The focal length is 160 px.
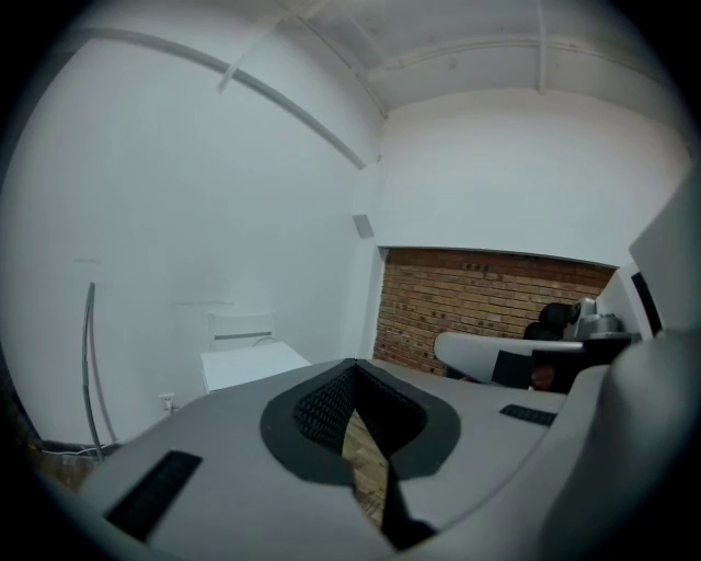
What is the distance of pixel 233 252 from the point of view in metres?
0.684

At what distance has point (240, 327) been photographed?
0.718 m

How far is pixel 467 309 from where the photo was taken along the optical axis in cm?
107.5

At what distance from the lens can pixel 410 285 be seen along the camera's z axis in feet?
4.389

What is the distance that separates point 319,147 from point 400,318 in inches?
57.23

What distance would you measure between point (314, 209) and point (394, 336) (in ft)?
3.943

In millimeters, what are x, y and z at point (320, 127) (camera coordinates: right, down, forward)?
(-219, -1025, 881)

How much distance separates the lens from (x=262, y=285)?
2.667ft

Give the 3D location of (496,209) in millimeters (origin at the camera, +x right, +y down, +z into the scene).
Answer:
(977, -468, 867)

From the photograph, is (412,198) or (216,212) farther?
(412,198)

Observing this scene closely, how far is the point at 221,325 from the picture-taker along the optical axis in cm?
64.8

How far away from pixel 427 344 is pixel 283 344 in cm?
107.3

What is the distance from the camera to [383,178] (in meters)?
1.331

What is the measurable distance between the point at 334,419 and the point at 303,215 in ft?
3.394

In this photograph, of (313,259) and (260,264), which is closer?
(260,264)

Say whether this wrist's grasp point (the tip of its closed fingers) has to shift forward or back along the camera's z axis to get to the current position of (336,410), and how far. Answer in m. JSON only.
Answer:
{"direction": "back", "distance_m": 0.030}

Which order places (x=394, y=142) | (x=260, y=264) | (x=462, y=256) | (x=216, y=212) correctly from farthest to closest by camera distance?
(x=394, y=142) > (x=462, y=256) > (x=260, y=264) > (x=216, y=212)

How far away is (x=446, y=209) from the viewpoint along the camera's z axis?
1061mm

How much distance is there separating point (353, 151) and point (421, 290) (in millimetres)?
1245

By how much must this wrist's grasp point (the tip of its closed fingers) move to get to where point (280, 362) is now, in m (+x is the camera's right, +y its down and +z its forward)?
(-0.330, 0.322, 0.553)

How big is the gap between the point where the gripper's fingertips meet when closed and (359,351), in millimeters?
1379

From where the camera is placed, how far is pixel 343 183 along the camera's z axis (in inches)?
46.02

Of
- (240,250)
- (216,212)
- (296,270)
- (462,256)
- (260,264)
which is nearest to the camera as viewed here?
(216,212)

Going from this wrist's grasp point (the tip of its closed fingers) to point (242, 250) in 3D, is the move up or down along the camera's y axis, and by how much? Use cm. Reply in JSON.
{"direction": "up", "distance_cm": 19.1}

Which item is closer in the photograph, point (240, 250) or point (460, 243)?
point (240, 250)

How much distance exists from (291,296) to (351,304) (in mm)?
575

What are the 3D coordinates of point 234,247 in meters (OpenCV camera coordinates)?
(-0.558, -0.150, 0.683)
